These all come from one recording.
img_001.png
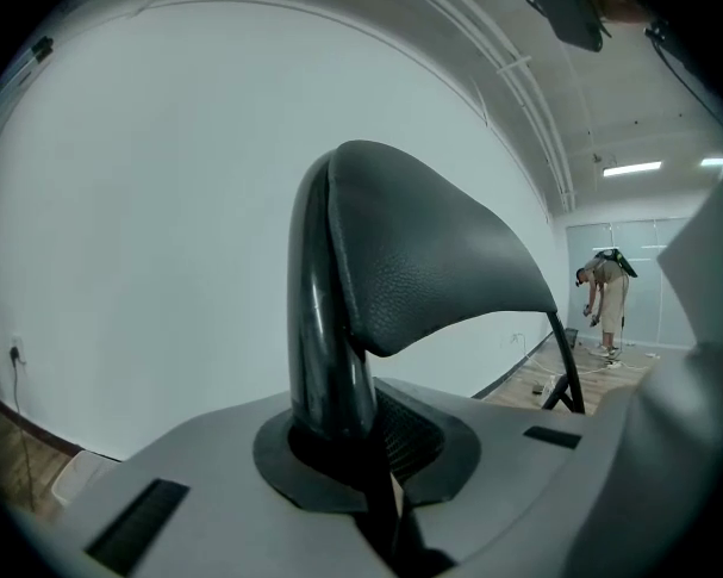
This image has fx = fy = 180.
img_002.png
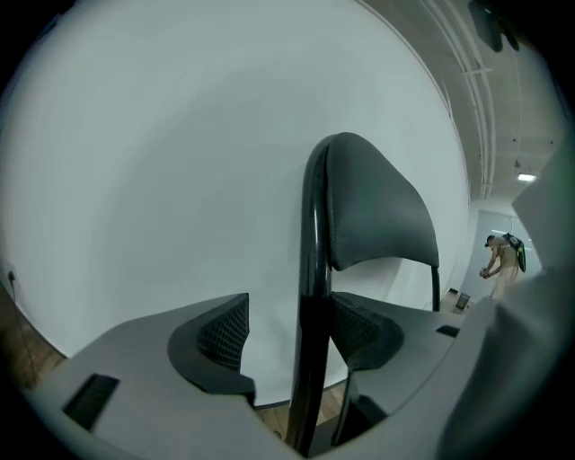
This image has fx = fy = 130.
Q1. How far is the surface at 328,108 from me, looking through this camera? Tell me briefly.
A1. Somewhere near 0.195 metres.

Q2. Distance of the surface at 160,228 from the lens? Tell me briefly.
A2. Looks like 0.181 metres.

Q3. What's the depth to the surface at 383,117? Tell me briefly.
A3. Its depth is about 0.208 metres.

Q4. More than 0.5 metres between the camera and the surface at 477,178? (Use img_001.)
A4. Yes

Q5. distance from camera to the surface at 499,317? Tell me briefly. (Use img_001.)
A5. 0.967 metres from the camera.

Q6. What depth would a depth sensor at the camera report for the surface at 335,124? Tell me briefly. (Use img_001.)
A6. It's about 0.424 metres away.

